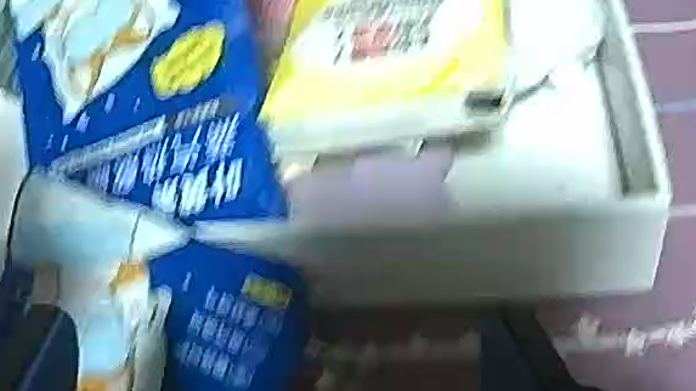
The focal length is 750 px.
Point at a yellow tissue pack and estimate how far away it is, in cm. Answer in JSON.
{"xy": [395, 47], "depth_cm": 19.6}
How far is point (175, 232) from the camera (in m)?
0.19
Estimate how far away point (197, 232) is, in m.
0.19
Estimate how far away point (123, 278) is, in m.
0.18
